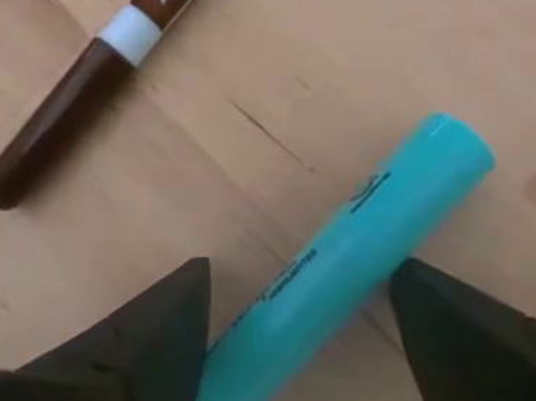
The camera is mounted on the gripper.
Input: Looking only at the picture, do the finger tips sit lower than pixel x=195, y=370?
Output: No.
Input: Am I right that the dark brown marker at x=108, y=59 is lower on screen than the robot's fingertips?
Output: No.
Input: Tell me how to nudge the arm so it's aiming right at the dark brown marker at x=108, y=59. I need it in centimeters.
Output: Left 4.7 cm; up 4.8 cm.
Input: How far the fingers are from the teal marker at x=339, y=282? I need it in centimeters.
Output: 1.7 cm.
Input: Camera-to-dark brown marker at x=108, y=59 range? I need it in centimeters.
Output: 10.9 cm.
